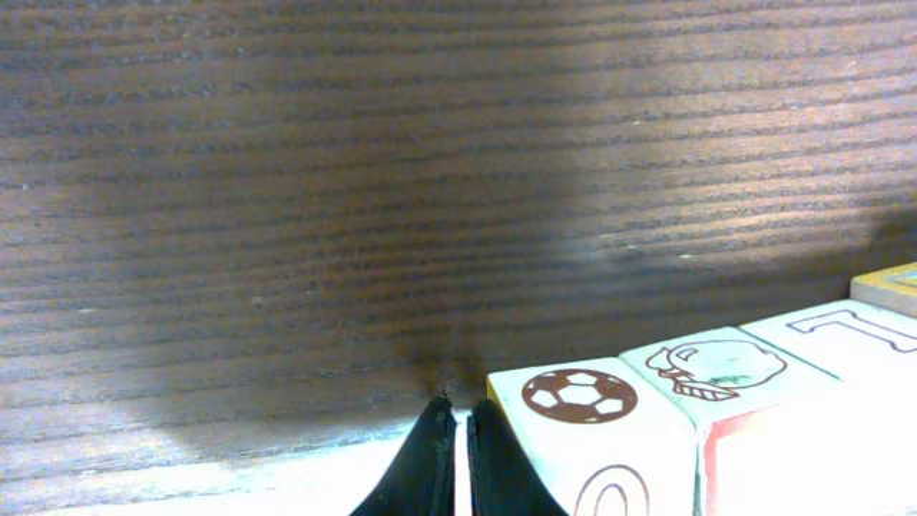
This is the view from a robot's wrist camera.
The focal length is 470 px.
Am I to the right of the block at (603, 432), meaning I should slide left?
no

